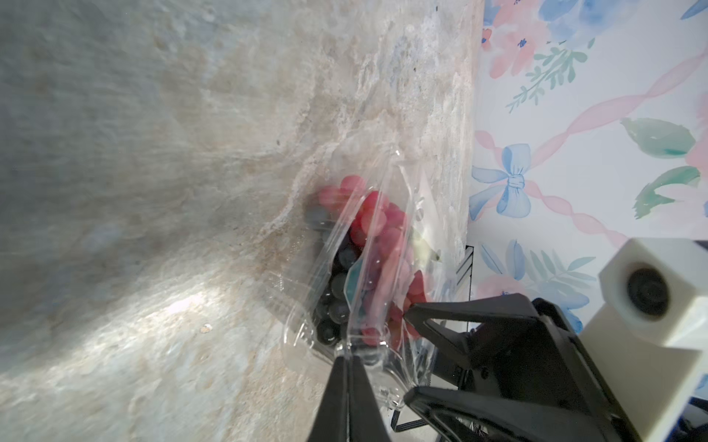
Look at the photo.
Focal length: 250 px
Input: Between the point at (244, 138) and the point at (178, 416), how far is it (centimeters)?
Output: Looks like 14.4 centimeters.
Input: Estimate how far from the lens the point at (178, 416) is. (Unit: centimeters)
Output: I'd estimate 13.1 centimeters.
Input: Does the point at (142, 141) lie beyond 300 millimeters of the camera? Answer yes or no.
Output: No.
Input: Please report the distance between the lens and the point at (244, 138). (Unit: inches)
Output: Roughly 5.5 inches from the viewpoint.
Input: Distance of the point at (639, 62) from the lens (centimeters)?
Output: The point at (639, 62) sits about 37.7 centimeters away.
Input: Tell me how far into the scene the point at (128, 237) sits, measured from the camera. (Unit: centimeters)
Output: About 10.6 centimeters from the camera.
